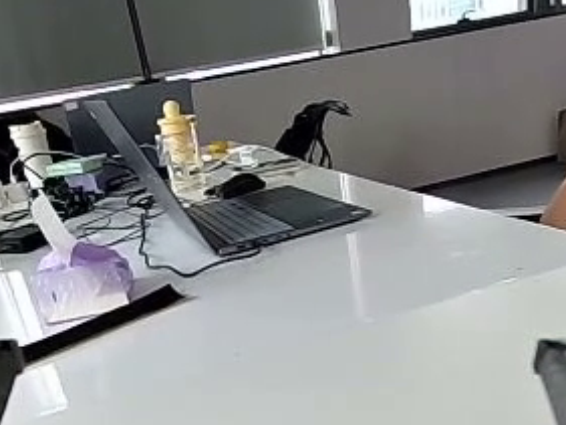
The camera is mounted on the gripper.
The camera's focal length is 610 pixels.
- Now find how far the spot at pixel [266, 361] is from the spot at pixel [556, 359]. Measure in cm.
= 42
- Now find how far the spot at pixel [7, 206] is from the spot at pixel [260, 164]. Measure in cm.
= 57
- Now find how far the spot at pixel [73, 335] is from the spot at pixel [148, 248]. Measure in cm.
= 31
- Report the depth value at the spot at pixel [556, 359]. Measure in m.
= 0.09
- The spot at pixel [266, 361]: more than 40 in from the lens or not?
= no
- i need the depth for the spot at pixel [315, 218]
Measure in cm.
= 91
